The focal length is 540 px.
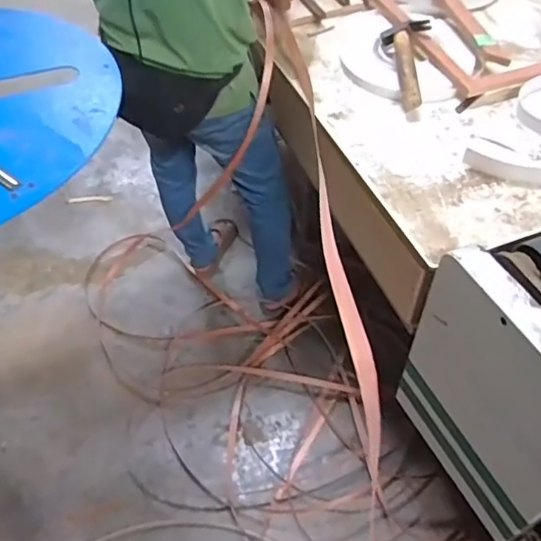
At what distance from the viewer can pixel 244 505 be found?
4.496ft

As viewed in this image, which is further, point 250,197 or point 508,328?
point 250,197

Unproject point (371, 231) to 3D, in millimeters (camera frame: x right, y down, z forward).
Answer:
(190, -73, 1017)

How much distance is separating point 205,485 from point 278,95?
1014mm

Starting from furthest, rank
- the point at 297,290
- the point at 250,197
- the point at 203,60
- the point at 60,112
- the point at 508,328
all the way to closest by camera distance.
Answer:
the point at 297,290, the point at 250,197, the point at 203,60, the point at 60,112, the point at 508,328

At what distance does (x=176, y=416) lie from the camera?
1.56 metres

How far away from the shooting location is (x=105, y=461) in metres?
1.45

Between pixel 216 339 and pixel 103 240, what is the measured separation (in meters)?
0.75

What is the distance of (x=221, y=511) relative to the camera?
136.7 centimetres

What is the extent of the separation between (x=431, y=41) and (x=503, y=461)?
90.8 centimetres

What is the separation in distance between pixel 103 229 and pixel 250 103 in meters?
1.07

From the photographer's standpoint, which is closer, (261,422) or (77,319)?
(261,422)

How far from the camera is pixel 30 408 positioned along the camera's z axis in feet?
5.31

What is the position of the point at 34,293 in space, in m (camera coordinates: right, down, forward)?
(-0.820, 0.081, 1.858)

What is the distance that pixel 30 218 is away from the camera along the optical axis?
2.06 meters

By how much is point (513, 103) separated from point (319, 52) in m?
0.45

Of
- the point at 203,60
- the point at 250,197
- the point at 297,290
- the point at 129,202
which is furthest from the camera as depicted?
the point at 129,202

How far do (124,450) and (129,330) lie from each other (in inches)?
16.79

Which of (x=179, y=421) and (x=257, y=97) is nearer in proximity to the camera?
(x=257, y=97)

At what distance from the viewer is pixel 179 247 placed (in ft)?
6.39

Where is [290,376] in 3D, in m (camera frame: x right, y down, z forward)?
(0.062, 0.323, 1.620)

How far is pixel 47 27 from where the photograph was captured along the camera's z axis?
1.11 meters

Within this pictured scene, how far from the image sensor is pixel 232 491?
4.589 feet
